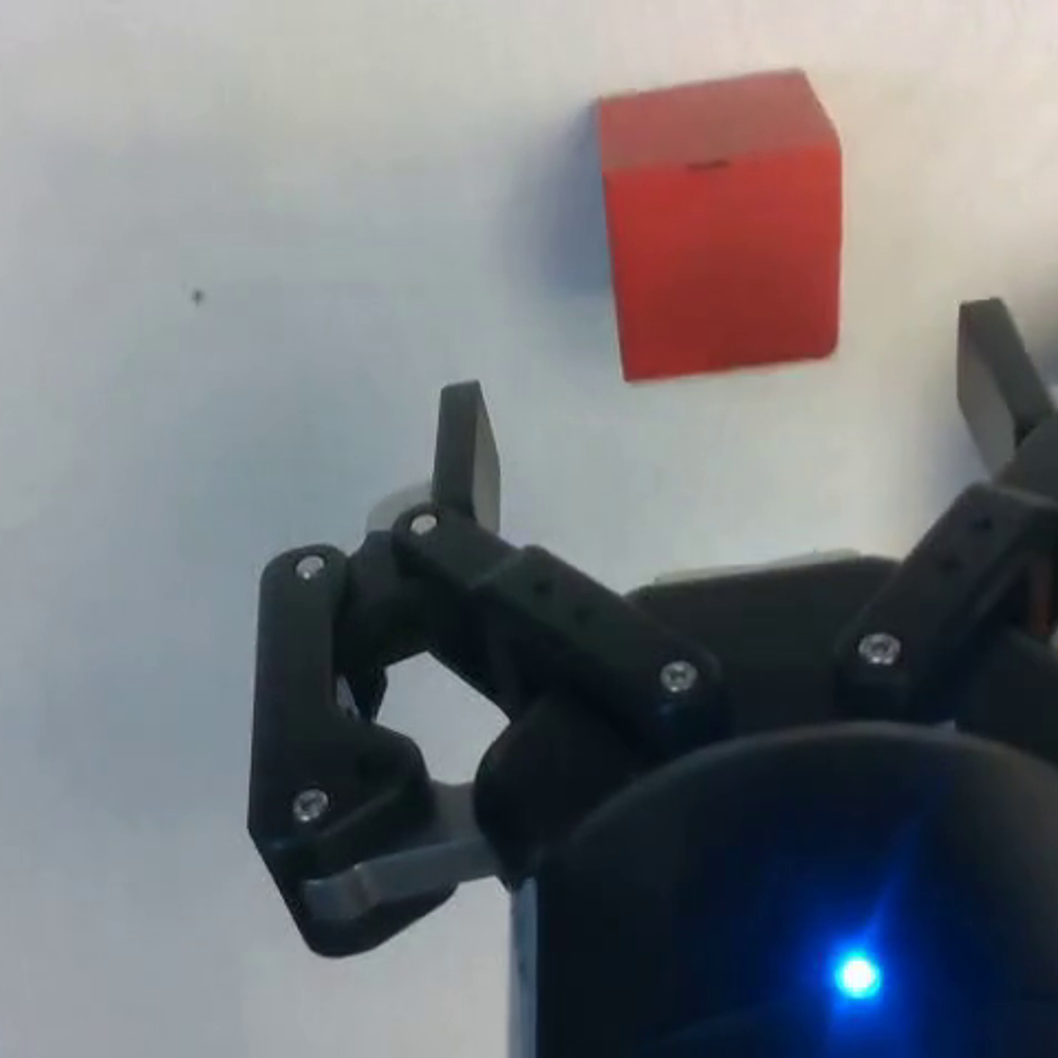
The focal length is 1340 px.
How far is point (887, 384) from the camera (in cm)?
36.0
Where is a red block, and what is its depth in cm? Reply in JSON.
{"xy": [719, 221], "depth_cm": 28.0}
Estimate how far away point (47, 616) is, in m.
0.403
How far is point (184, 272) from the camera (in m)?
0.340
